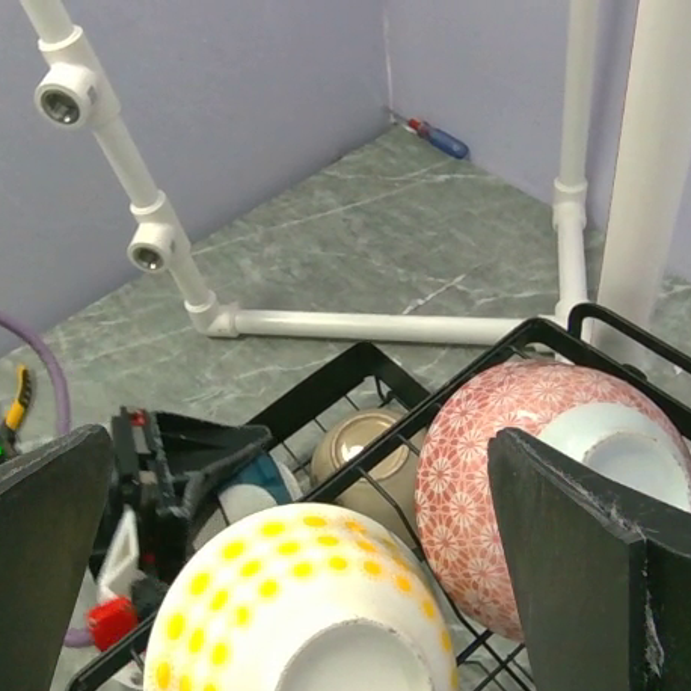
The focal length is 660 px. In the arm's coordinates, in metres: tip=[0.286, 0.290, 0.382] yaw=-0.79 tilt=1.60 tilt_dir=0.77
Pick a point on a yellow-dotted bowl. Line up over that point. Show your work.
Yellow-dotted bowl: at (300, 634)
Going straight down, the gripper lands at: (358, 589)
Error right in the picture: about -0.017 m
Error up in the picture: about -0.016 m
Picture right, in the arm's axes = (cos(yaw), sin(yaw)) = (cos(-0.79), sin(-0.79)) = (0.704, -0.710)
Picture up, in the arm's axes = (-sin(yaw), cos(yaw)) = (0.710, 0.704)
Move = error right * picture right + error up * picture up = -0.017 * (0.704, -0.710) + (-0.016) * (0.710, 0.704) = (-0.023, 0.001) m
Goal = tip + move = (0.286, 0.290) + (-0.023, 0.001) = (0.263, 0.291) m
Length of the move = sqrt((-0.023)^2 + 0.001^2) = 0.023 m
Already lined up (within 0.02 m)? 0.023 >= 0.02, so no
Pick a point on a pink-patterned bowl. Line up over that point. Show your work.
Pink-patterned bowl: at (549, 399)
Going straight down, the gripper lands at: (358, 589)
Error right in the picture: about 0.074 m
Error up in the picture: about 0.063 m
Picture right, in the arm's axes = (cos(yaw), sin(yaw)) = (cos(-0.79), sin(-0.79)) = (0.704, -0.710)
Picture up, in the arm's axes = (-sin(yaw), cos(yaw)) = (0.710, 0.704)
Move = error right * picture right + error up * picture up = 0.074 * (0.704, -0.710) + 0.063 * (0.710, 0.704) = (0.097, -0.008) m
Goal = tip + move = (0.286, 0.290) + (0.097, -0.008) = (0.383, 0.282) m
Length of the move = sqrt(0.097^2 + (-0.008)^2) = 0.097 m
Already lined up (within 0.02 m)? 0.097 >= 0.02, so no
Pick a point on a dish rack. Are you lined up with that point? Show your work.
Dish rack: at (358, 383)
Going straight down, the gripper lands at: (358, 589)
Error right in the picture: about -0.030 m
Error up in the picture: about 0.295 m
Picture right, in the arm's axes = (cos(yaw), sin(yaw)) = (cos(-0.79), sin(-0.79)) = (0.704, -0.710)
Picture up, in the arm's axes = (-sin(yaw), cos(yaw)) = (0.710, 0.704)
Move = error right * picture right + error up * picture up = -0.030 * (0.704, -0.710) + 0.295 * (0.710, 0.704) = (0.188, 0.229) m
Goal = tip + move = (0.286, 0.290) + (0.188, 0.229) = (0.474, 0.519) m
Length of the move = sqrt(0.188^2 + 0.229^2) = 0.296 m
Lined up (within 0.02 m)? 0.296 >= 0.02, so no
